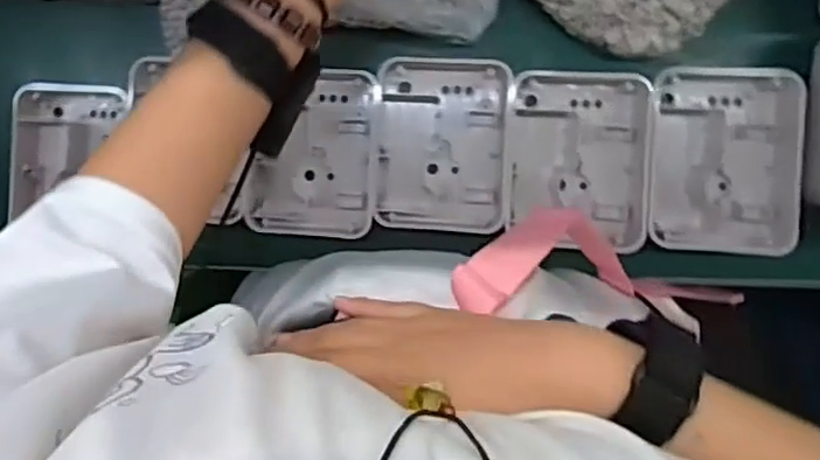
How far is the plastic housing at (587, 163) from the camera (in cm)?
54.0
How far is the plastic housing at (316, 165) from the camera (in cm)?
57.0
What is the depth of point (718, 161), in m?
0.51
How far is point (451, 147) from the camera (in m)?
0.54
